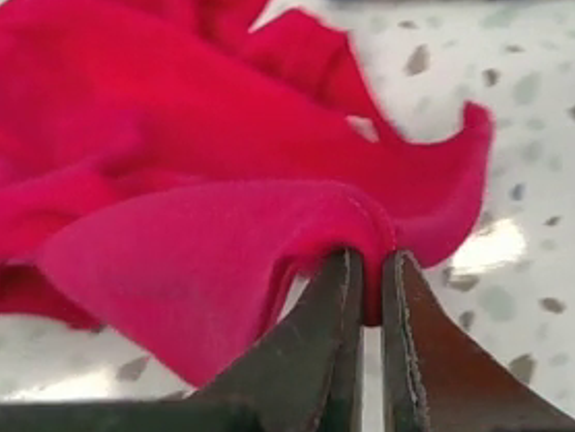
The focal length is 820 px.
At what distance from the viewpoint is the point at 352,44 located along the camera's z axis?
1.736 ft

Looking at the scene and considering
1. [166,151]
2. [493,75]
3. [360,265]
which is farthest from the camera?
[493,75]

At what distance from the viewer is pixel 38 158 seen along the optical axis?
0.467 m

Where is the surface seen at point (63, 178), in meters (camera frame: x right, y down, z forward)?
(-0.115, -0.020, 0.434)

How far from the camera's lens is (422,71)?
522 millimetres

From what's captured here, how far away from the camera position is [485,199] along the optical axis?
496mm

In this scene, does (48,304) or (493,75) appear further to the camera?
(493,75)

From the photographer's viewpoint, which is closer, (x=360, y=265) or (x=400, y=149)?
(x=360, y=265)

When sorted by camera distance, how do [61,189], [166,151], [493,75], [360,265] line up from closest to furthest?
1. [360,265]
2. [61,189]
3. [166,151]
4. [493,75]

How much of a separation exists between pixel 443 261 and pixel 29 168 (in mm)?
243

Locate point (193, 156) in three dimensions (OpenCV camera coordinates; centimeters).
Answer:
(-5.2, -3.4, 46.7)

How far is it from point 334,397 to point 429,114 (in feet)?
1.470

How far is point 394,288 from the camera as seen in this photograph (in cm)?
12.1

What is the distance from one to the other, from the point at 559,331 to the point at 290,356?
0.413 meters

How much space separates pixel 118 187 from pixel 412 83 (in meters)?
0.202

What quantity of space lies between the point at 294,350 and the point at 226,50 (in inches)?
17.31

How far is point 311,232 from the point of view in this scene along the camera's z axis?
0.145m

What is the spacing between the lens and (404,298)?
11.5cm

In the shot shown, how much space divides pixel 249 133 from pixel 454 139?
12.8 cm

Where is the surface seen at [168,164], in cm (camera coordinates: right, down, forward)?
(-6.5, -2.9, 46.0)

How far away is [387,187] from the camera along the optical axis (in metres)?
0.477

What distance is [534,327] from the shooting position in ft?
1.557

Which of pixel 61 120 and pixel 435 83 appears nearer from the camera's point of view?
pixel 61 120
